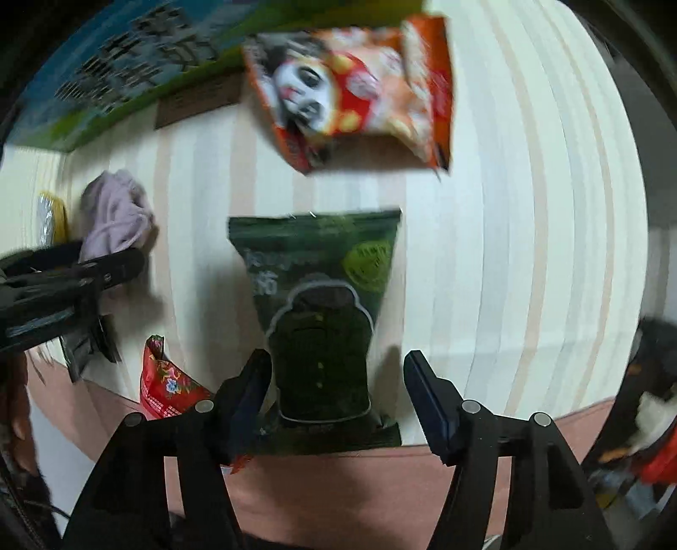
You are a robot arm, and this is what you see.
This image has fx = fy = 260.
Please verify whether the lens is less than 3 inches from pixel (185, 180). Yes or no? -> No
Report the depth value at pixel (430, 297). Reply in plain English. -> Roughly 5.3 inches.
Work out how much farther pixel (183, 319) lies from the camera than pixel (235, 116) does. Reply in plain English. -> That's about 1.1 inches.
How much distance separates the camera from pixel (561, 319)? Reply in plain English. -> Around 5.2 inches.
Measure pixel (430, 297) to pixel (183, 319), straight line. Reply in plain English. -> Close to 6.0 inches.
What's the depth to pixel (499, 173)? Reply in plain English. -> 4.7 inches from the camera.
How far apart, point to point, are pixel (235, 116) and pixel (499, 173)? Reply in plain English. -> Just about 6.2 inches.
